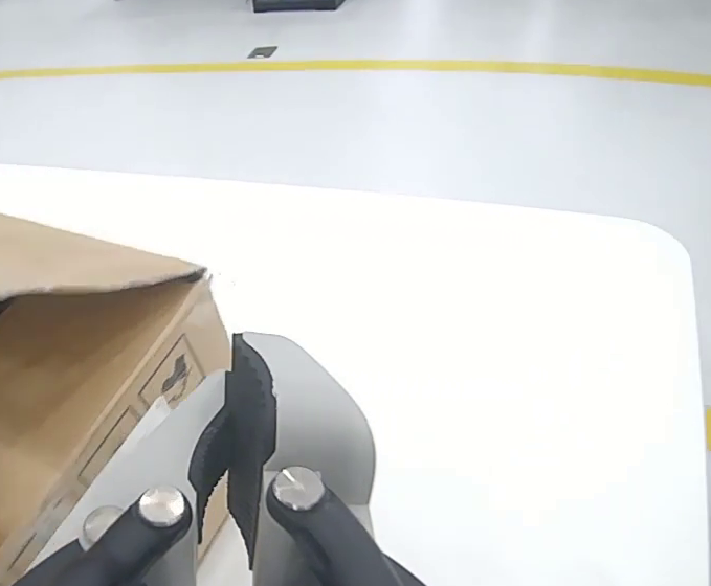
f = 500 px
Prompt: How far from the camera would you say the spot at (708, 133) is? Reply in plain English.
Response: The camera is 1.75 m from the spot at (708, 133).

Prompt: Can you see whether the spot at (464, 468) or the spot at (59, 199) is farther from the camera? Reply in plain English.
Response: The spot at (59, 199) is the more distant one.

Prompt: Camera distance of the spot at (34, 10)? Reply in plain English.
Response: Estimated at 3.28 m.

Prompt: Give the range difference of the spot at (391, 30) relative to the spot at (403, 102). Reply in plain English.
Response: Around 0.47 m, I think.

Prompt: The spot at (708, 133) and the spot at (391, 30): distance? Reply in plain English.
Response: roughly 1.32 m

